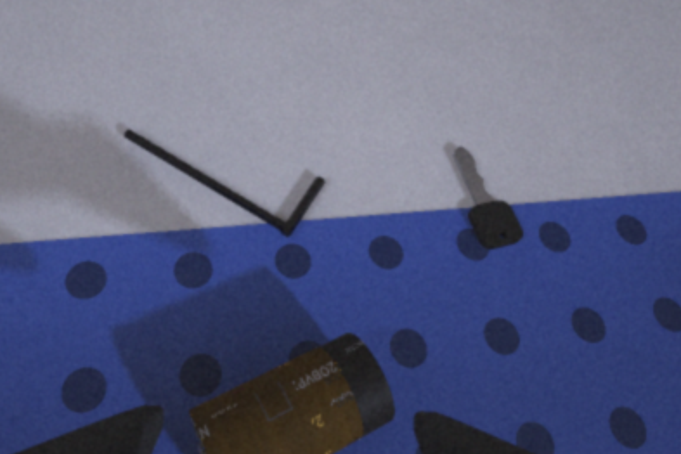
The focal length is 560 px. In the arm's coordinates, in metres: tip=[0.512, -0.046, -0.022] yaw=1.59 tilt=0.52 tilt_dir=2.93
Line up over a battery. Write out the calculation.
Battery: pixel (293, 415)
Going straight down, the gripper lands at: (279, 427)
Gap right in the picture ≈ 0.004 m
Gap up in the picture ≈ 0.003 m
Picture right, in the arm's axes = (cos(yaw), sin(yaw)) = (cos(1.59), sin(1.59)) = (-0.019, 1.000)
Picture up, in the arm's axes = (-sin(yaw), cos(yaw)) = (-1.000, -0.019)
Move = gap right · picture right + gap up · picture up = 0.004 · (-0.019, 1.000) + 0.003 · (-1.000, -0.019) = (-0.003, 0.004) m
Goal = tip + move = (0.512, -0.046) + (-0.003, 0.004) = (0.509, -0.042) m
Distance to move = √((-0.003)² + 0.004²) = 0.005 m
Already lined up (within 0.02 m)? 0.005 < 0.02, so yes
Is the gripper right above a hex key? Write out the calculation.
Hex key: pixel (229, 193)
Going straight down, the gripper lands at: (279, 427)
Gap right in the picture ≈ -0.021 m
Gap up in the picture ≈ 0.093 m
Picture right, in the arm's axes = (cos(yaw), sin(yaw)) = (cos(1.59), sin(1.59)) = (-0.019, 1.000)
Picture up, in the arm's axes = (-sin(yaw), cos(yaw)) = (-1.000, -0.019)
Move = gap right · picture right + gap up · picture up = -0.021 · (-0.019, 1.000) + 0.093 · (-1.000, -0.019) = (-0.093, -0.023) m
Goal = tip + move = (0.512, -0.046) + (-0.093, -0.023) = (0.419, -0.069) m
Distance to move = √((-0.093)² + (-0.023)²) = 0.096 m
Lined up (within 0.02 m)? 0.096 ≥ 0.02, so no
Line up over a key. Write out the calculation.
Key: pixel (486, 208)
Going straight down, the gripper lands at: (279, 427)
Gap right in the picture ≈ 0.095 m
Gap up in the picture ≈ 0.097 m
Picture right, in the arm's axes = (cos(yaw), sin(yaw)) = (cos(1.59), sin(1.59)) = (-0.019, 1.000)
Picture up, in the arm's axes = (-sin(yaw), cos(yaw)) = (-1.000, -0.019)
Move = gap right · picture right + gap up · picture up = 0.095 · (-0.019, 1.000) + 0.097 · (-1.000, -0.019) = (-0.099, 0.093) m
Goal = tip + move = (0.512, -0.046) + (-0.099, 0.093) = (0.413, 0.047) m
Distance to move = √((-0.099)² + 0.093²) = 0.136 m
Already lined up (within 0.02 m)? 0.136 ≥ 0.02, so no
